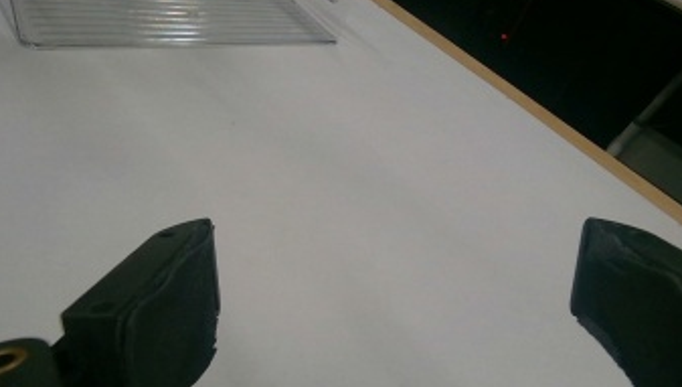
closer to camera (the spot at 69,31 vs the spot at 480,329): The spot at 480,329
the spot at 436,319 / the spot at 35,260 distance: 17.8 cm
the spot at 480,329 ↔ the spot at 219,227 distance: 14.1 cm
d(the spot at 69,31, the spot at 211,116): 11.6 cm
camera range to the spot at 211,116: 28.2 cm
